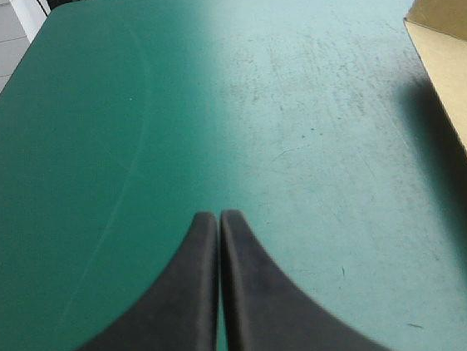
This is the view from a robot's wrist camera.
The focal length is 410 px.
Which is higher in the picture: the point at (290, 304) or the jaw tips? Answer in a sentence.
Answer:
In the picture, the jaw tips appear higher than the point at (290, 304).
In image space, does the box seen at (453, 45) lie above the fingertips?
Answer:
Yes.
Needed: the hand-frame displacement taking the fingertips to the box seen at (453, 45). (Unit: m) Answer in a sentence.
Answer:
In the tool frame, the box seen at (453, 45) is offset from the fingertips by 0.224 meters to the right, 0.012 meters up and 0.287 meters forward.
